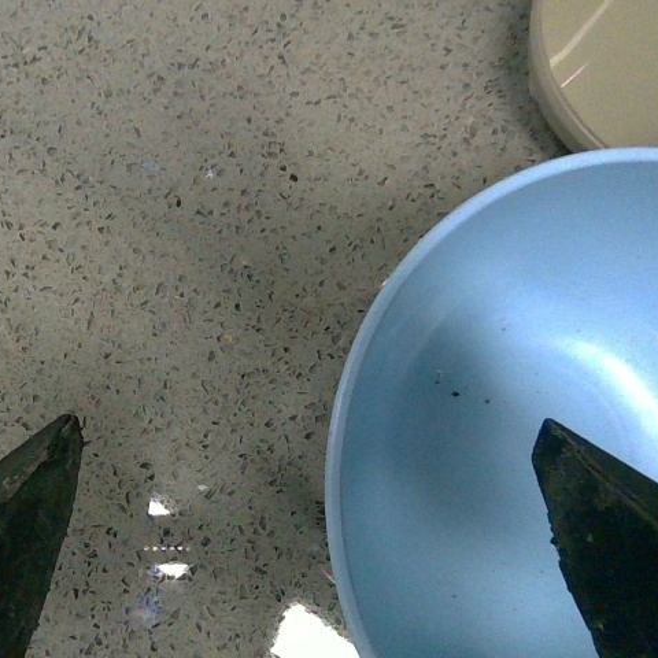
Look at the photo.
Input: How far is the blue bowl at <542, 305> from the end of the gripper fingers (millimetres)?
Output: 86
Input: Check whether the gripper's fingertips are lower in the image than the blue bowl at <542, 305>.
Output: yes
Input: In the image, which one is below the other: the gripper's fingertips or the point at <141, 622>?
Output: the point at <141, 622>
